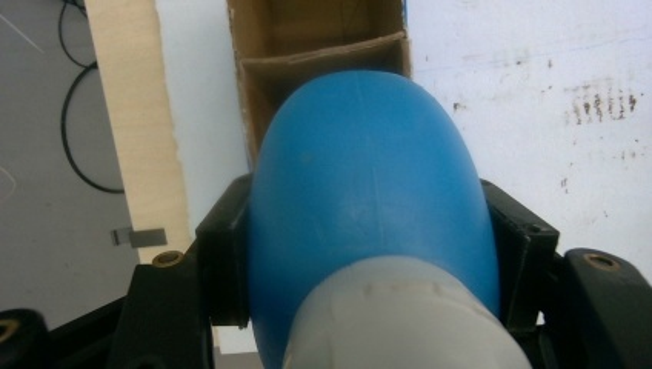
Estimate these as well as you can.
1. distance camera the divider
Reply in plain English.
Depth: 0.197m.
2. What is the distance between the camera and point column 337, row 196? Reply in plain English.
Roughly 0.071m.
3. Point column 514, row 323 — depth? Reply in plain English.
Approximately 0.077m.
